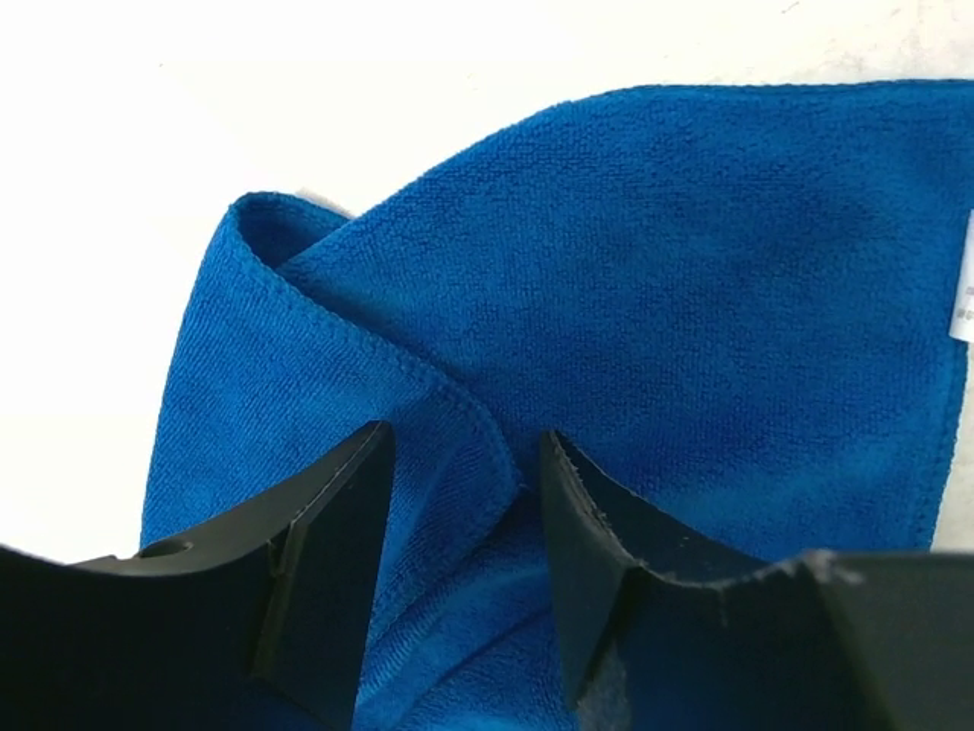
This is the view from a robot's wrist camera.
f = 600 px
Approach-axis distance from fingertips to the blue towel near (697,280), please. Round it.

Roughly 2 cm

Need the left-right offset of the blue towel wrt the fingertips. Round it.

Right by 5 cm

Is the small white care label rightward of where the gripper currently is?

Yep

